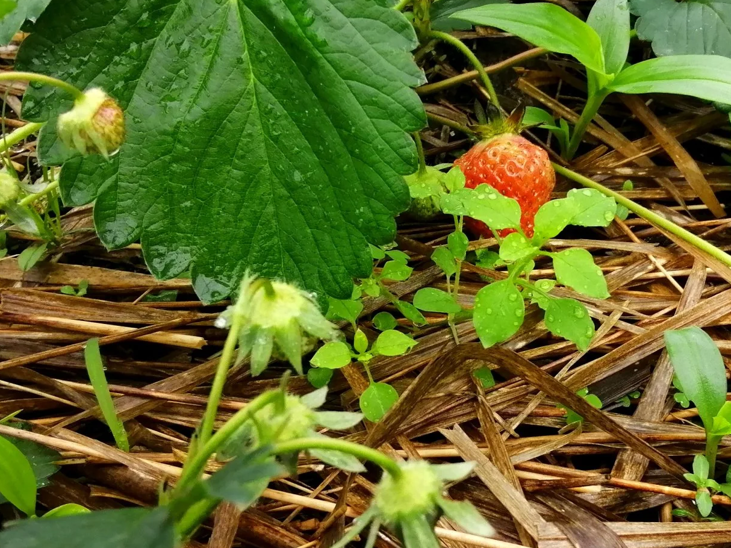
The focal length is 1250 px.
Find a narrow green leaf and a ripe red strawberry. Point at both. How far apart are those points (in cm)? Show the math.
Narrow green leaf: pixel (707, 84), depth ≈ 31.9 cm
Ripe red strawberry: pixel (510, 174), depth ≈ 30.8 cm
Offset across the image ≈ 5.6 cm
Depth offset = 31.9 - 30.8 = 1.1 cm
Distance = sqrt(offset across the image^2 + depth offset^2) = sqrt(5.6^2 + 1.1^2) = 5.7 cm
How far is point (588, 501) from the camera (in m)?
0.270
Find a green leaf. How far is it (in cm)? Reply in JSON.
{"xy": [246, 96], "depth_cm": 27.0}
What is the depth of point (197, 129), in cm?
26.9
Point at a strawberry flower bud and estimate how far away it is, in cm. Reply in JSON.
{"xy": [418, 513], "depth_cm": 18.5}
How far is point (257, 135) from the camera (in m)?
0.270
